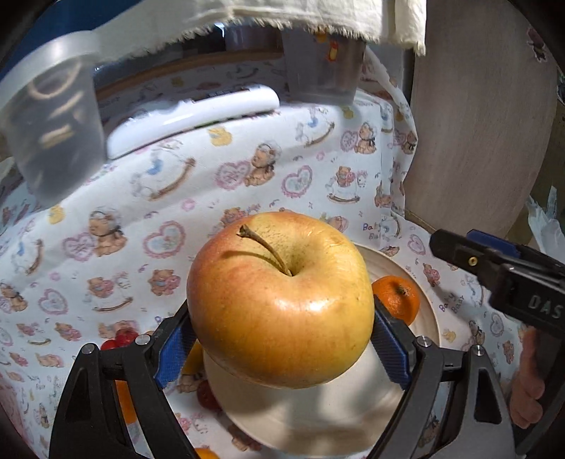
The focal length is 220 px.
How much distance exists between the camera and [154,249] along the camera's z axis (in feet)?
0.490

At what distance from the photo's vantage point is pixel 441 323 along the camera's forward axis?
0.172m

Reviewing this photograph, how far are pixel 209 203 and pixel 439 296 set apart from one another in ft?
0.854

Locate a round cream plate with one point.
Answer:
[311, 417]

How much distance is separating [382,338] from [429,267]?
0.666 feet

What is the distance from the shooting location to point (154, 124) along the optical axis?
0.388ft

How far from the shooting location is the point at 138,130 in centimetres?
11.5

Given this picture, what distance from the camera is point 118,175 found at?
0.352 feet

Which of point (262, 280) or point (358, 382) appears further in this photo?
point (358, 382)

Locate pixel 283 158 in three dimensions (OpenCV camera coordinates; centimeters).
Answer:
(0.2, -6.5, 17.6)

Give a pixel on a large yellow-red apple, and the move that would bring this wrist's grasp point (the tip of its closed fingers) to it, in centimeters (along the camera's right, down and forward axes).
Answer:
(279,300), offset (0.0, -1.3, -6.1)

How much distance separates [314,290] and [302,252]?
0.019m

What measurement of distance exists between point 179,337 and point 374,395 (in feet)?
0.496

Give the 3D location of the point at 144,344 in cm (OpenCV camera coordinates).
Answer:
(-5.2, 4.2, 6.3)

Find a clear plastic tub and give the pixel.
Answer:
[53, 117]

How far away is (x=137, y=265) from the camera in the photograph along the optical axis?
14.5 cm

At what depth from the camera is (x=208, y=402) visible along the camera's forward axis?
0.392ft

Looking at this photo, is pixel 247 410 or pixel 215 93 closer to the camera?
pixel 247 410

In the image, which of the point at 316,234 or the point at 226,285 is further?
the point at 316,234

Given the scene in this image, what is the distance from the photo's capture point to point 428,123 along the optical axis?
210 mm
